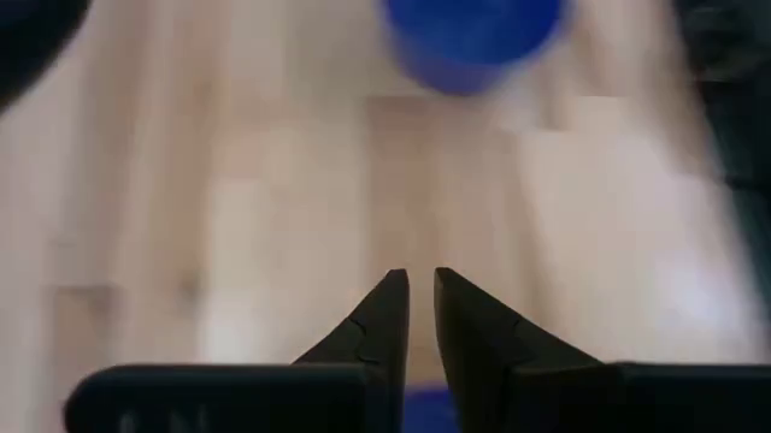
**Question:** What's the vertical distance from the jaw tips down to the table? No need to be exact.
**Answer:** 5 in

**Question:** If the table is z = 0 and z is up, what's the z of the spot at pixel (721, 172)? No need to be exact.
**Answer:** 0 in

